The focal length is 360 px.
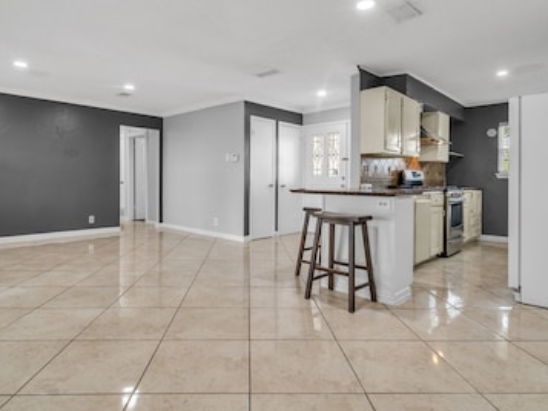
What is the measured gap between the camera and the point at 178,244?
5.79 m

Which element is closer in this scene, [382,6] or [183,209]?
[382,6]

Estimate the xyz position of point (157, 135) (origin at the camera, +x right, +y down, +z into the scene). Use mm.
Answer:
(-2533, -1525, 7494)

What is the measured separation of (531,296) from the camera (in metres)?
3.24

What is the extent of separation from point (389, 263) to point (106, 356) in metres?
2.29

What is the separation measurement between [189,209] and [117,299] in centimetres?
399

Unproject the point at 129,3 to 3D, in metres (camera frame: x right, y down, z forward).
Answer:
(-1.19, -1.66, 2.77)

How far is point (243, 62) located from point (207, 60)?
428 millimetres

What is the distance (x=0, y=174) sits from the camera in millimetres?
5428

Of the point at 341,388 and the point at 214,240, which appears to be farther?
the point at 214,240

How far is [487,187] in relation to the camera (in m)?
6.76

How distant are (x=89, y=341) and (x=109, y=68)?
3502 millimetres

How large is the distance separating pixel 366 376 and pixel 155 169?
6.55 metres

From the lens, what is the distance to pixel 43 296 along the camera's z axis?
3.17 meters

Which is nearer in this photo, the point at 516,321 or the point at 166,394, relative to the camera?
the point at 166,394

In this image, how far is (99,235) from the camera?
6.52 metres

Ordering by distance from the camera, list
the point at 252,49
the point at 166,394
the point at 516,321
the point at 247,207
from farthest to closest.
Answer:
the point at 247,207, the point at 252,49, the point at 516,321, the point at 166,394

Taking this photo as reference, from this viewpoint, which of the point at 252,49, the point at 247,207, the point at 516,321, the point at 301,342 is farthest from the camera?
the point at 247,207

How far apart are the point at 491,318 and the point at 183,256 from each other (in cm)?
352

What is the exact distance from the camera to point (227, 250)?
545 cm

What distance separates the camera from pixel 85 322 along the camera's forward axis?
263 centimetres

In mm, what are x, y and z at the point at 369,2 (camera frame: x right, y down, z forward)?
(751, -1644, 2828)

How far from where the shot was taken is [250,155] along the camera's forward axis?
20.5ft
